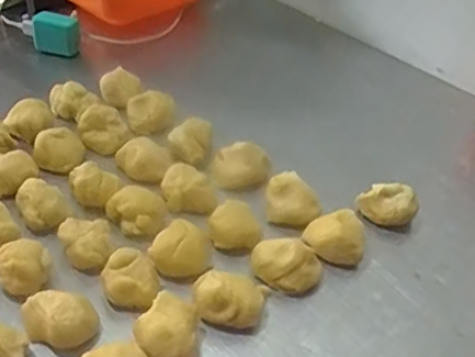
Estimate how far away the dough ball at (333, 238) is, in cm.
45.3
